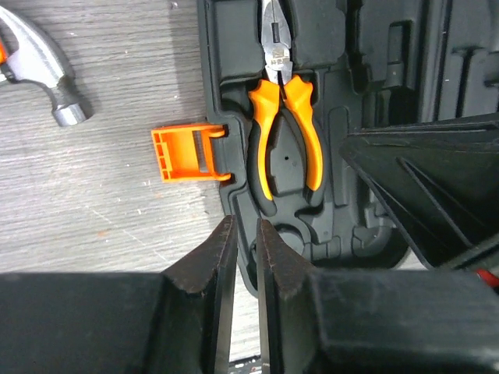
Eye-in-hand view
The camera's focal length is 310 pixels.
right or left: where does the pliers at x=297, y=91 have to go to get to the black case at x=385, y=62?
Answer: Right.
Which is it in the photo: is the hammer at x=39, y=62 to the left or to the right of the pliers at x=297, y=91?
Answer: Left.
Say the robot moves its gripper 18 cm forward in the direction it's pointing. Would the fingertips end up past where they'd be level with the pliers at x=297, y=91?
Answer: Yep.
